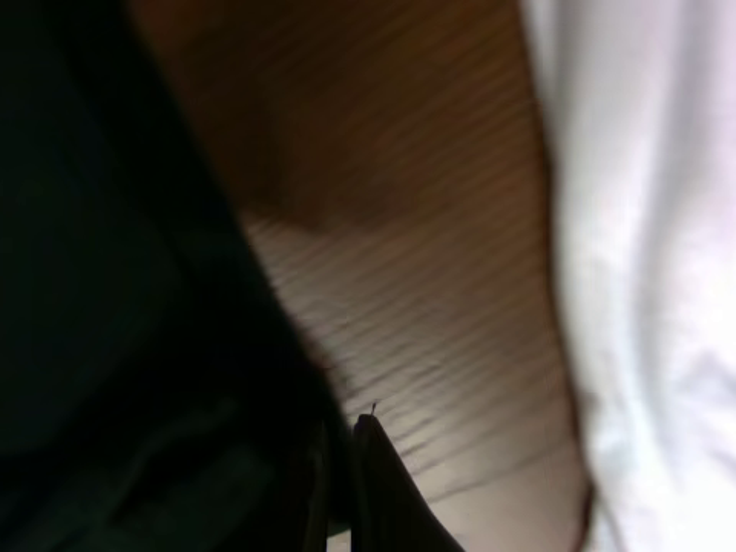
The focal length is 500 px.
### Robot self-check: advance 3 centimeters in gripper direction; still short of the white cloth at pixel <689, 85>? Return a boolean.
True

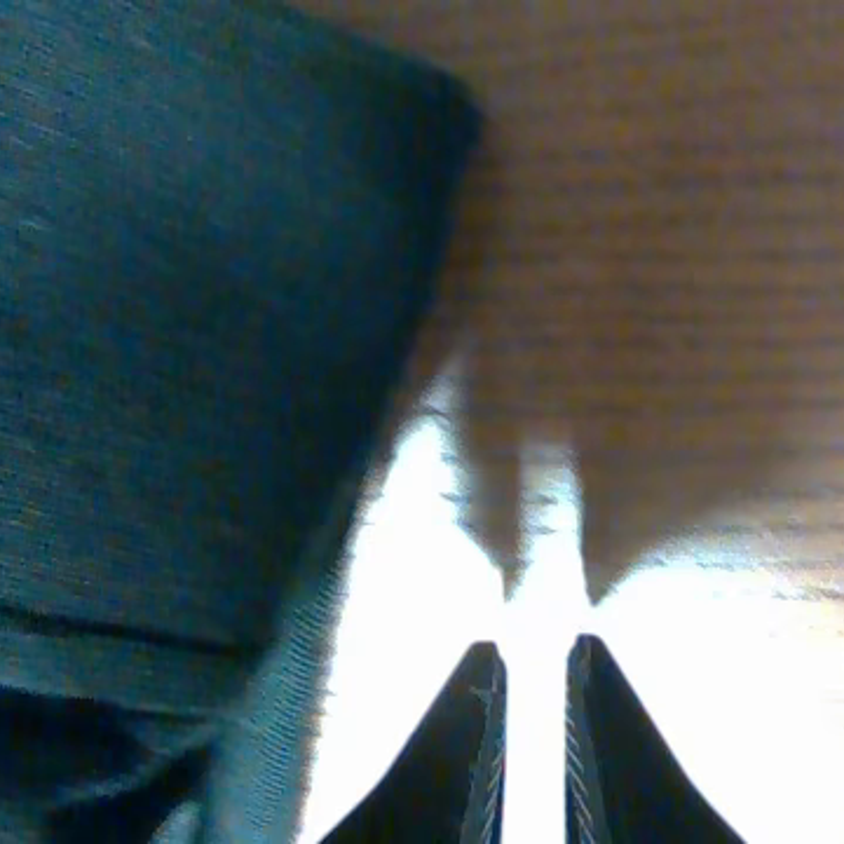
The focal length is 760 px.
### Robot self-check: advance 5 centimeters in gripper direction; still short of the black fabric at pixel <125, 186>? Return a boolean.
False

